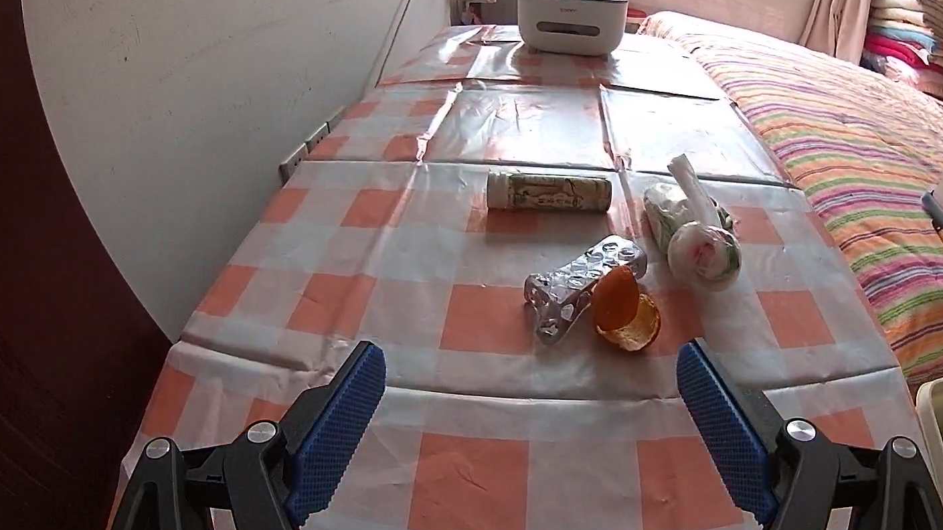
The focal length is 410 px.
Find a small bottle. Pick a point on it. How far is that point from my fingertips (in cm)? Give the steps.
Where the fingertips would meet: pixel (528, 347), depth ≈ 13.1 cm
Small bottle: pixel (518, 191), depth ≈ 33.2 cm
Forward = object depth - fingertip depth = 33.2 - 13.1 = 20.1 cm
Right of the fingertips ≈ -0.9 cm
Down from the fingertips ≈ -7.4 cm
Distance = √(forward² + right² + down²) = √(20.1² + (-0.9)² + (-7.4)²) = 21.4 cm
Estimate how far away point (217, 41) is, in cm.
40.6
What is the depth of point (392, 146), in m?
0.434
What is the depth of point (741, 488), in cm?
6.8
